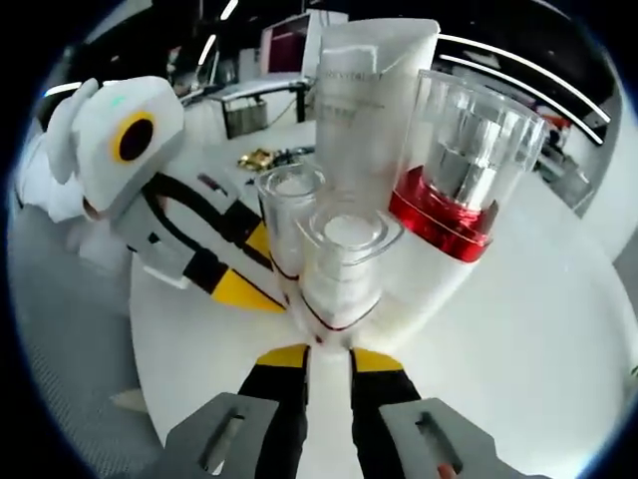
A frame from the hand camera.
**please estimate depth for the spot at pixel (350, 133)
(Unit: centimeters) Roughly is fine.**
The spot at pixel (350, 133) has a depth from the camera of 8 cm.

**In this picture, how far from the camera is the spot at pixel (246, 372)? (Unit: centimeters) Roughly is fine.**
The spot at pixel (246, 372) appears at a camera distance of 13 cm.

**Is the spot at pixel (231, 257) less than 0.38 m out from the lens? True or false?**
true

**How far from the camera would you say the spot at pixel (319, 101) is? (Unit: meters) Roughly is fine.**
The z-distance from the camera to the spot at pixel (319, 101) is 0.08 m.

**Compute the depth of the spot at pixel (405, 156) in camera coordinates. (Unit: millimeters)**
Measured from the camera, the spot at pixel (405, 156) is 69 mm away.

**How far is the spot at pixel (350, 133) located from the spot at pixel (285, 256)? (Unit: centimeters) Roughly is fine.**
The distance of the spot at pixel (350, 133) from the spot at pixel (285, 256) is about 6 cm.

